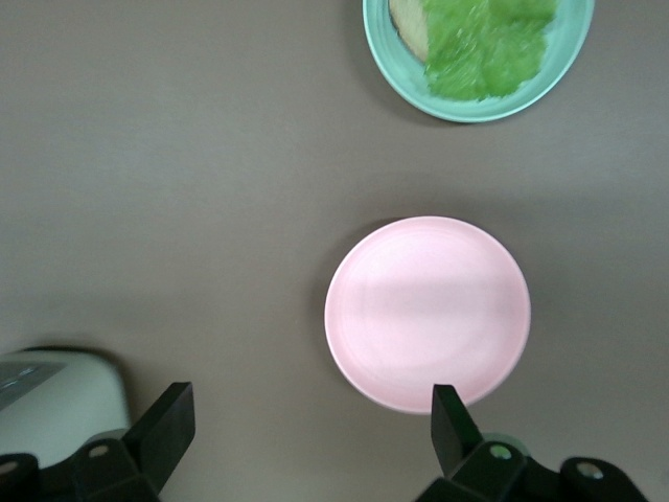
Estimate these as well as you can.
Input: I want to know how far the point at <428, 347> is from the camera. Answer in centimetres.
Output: about 42.9 centimetres
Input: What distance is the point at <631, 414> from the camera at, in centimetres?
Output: about 44.6 centimetres
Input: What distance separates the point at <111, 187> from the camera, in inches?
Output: about 15.9 inches
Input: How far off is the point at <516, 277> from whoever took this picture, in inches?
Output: about 15.8 inches
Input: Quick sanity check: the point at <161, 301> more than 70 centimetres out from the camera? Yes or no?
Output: no
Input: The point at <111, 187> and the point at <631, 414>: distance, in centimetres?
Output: about 60.7 centimetres
